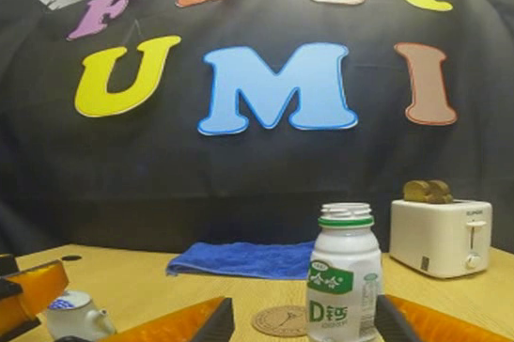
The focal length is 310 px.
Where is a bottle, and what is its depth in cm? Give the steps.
Location: (344, 291)
Edge pixels: (306, 289), (382, 289)
Apparent size = 382 - 306 = 76 px
Actual size ~ 5.5 cm
Distance from the camera = focal length * actual size / apparent size = 310 * 5.5 / 76 = 22.4 cm
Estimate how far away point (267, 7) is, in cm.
65.9
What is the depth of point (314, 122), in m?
0.662
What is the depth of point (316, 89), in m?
0.658
